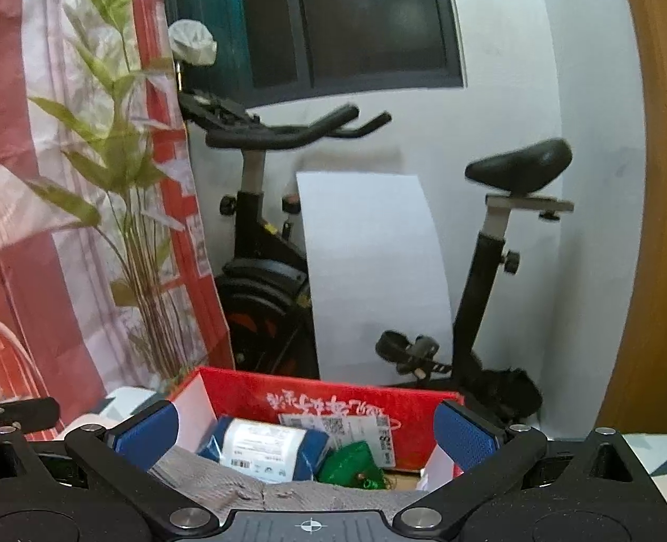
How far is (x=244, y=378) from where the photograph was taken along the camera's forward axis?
0.427 meters

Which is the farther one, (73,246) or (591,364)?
(591,364)

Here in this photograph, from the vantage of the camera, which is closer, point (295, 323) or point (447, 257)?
point (295, 323)

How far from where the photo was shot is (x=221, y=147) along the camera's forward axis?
2.334ft

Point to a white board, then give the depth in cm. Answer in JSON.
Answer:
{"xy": [372, 269], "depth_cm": 91.4}

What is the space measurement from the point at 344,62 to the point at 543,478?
131.7cm

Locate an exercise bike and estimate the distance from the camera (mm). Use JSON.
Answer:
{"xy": [272, 269], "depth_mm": 983}

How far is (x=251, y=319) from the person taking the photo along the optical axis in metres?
1.047

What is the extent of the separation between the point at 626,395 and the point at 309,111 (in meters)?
1.088

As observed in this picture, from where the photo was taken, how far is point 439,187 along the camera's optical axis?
1080mm

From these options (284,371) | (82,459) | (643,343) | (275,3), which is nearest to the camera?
(82,459)

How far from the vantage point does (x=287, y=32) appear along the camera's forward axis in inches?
46.88

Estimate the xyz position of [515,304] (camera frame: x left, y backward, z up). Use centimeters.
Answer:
(-56.6, -112.9, -9.2)

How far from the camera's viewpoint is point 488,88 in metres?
0.950

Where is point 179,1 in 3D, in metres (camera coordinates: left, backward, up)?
(0.611, -1.272, 1.158)

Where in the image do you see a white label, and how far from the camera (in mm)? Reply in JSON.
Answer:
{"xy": [267, 442], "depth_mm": 389}

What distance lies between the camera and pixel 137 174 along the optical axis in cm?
68.2

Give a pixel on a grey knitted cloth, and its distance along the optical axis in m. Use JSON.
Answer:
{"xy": [304, 492], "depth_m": 0.309}

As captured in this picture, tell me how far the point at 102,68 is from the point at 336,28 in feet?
2.725

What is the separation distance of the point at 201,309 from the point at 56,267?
394 mm

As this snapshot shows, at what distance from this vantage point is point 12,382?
1.376ft

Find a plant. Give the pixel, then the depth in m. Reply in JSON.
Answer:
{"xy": [125, 206], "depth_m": 0.655}

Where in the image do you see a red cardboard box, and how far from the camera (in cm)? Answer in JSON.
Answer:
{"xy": [314, 390], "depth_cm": 40.4}
